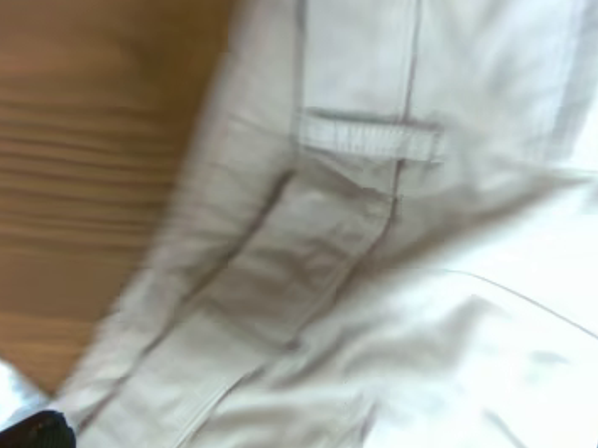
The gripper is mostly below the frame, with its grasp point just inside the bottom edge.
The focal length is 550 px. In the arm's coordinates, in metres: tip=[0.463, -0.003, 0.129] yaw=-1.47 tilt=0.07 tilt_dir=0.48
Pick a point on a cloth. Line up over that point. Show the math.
Cloth: at (514, 242)
Spot straight below the gripper: (346, 203)
Offset right in the image ≈ 0.070 m
Offset up in the image ≈ -0.015 m
Image right, in the arm's axes = (cos(yaw), sin(yaw)) = (cos(-1.47), sin(-1.47)) = (0.101, -0.995)
Image up, in the arm's axes = (-sin(yaw), cos(yaw)) = (0.995, 0.101)
Move = offset right · image right + offset up · image up = 0.070 · (0.101, -0.995) + (-0.015) · (0.995, 0.101) = (-0.008, -0.071) m
Target = tip + move = (0.463, -0.003) + (-0.008, -0.071) = (0.455, -0.074) m
Distance to move = √((-0.008)² + (-0.071)²) = 0.071 m
Lined up before the move (within 0.02 m)? 0.071 ≥ 0.02, so no
